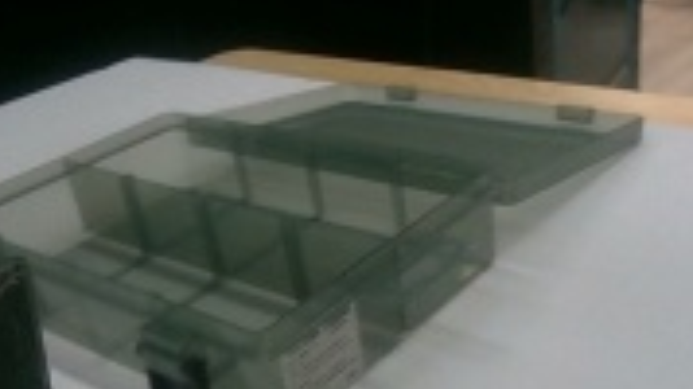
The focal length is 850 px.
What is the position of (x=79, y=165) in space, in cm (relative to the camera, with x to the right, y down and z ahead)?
(-12.0, -1.2, 39.8)

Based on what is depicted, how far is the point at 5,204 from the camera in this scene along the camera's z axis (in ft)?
1.259

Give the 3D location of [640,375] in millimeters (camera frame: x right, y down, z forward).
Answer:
(95, 58, 261)

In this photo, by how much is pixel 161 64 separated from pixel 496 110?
0.355 metres

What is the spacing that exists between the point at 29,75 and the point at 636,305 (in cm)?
66.9

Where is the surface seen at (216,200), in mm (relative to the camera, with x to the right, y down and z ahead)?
(-50, 3, 338)

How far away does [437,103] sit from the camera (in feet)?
1.680

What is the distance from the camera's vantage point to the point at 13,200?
1.265 ft

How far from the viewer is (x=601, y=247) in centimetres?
34.0

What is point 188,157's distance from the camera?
1.462ft

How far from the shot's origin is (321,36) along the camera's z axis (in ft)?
3.442

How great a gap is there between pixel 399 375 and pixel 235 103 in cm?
35.5

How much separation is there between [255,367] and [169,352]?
32mm

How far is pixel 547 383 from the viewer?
265mm

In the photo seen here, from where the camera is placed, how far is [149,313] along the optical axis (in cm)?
27.1

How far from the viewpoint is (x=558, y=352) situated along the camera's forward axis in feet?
0.920

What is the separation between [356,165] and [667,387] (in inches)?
6.70

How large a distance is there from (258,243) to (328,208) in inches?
2.71

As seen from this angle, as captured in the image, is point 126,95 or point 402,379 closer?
point 402,379
